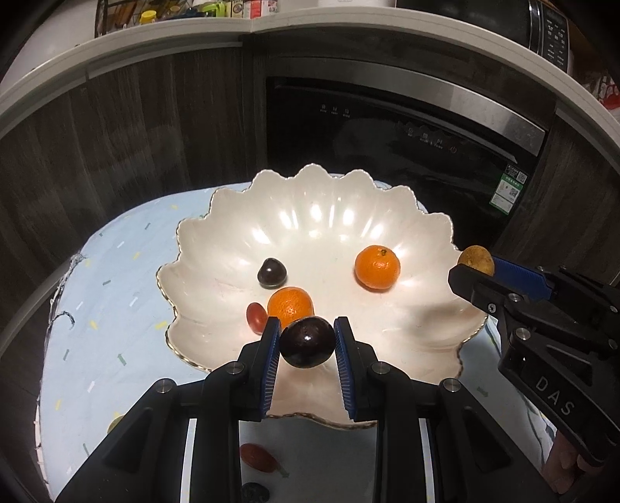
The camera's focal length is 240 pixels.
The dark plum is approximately 3 cm in width.
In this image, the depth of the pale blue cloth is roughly 22 cm.
